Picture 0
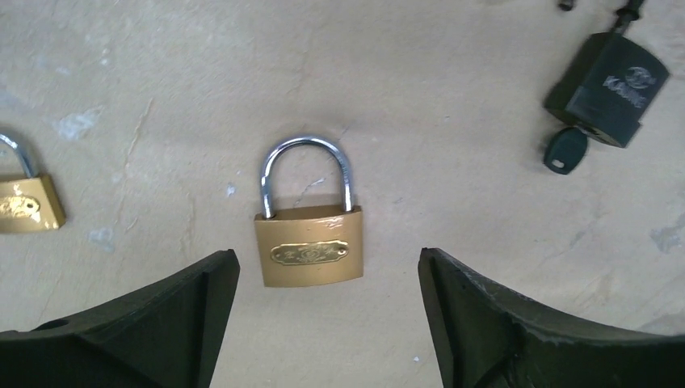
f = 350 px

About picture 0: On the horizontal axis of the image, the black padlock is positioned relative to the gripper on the right.
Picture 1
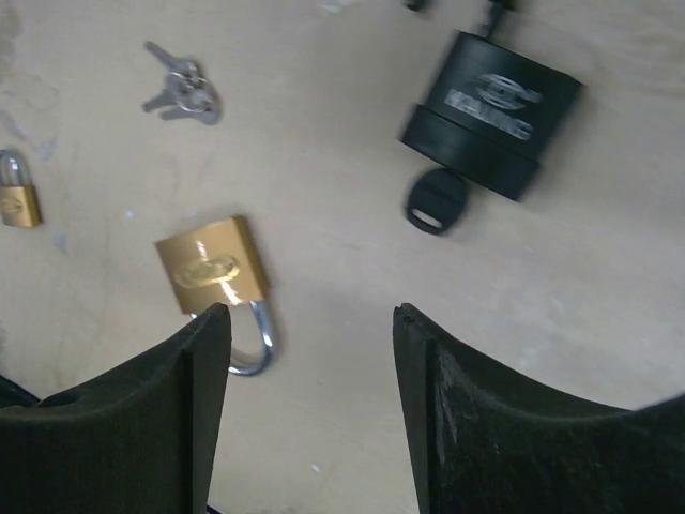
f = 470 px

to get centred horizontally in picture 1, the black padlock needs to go left.
